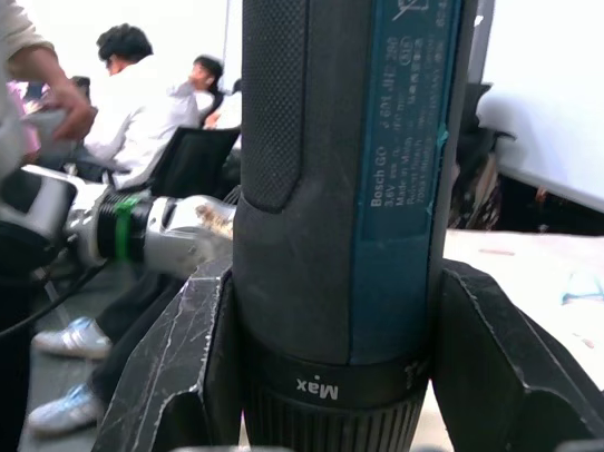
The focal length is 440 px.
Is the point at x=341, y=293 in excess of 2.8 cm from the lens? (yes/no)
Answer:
yes
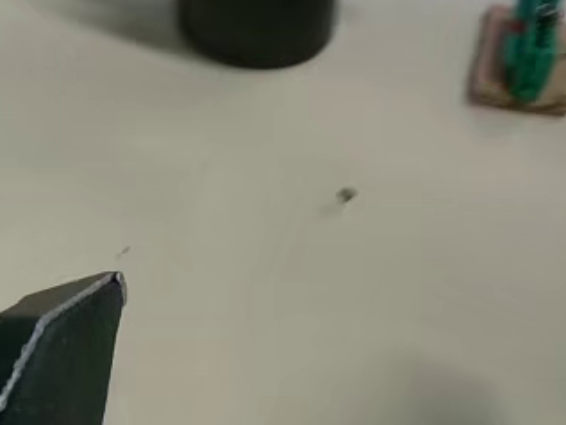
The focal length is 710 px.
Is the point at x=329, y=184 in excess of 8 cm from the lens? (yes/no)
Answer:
yes
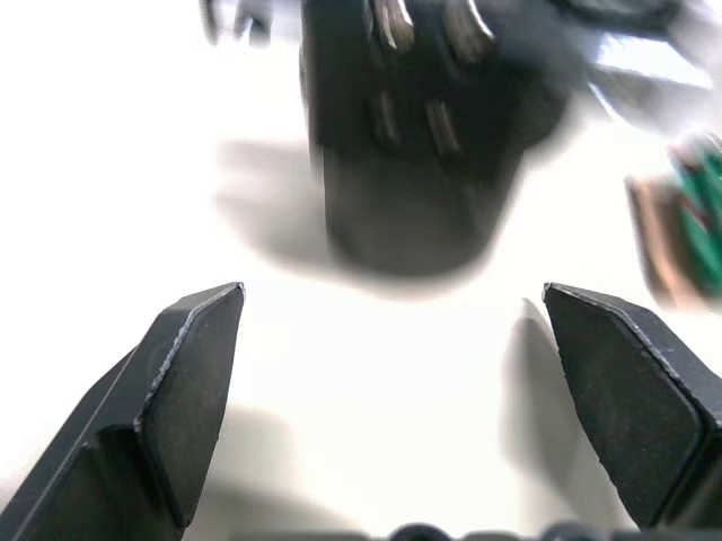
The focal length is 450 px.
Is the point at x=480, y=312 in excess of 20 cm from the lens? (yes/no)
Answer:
no
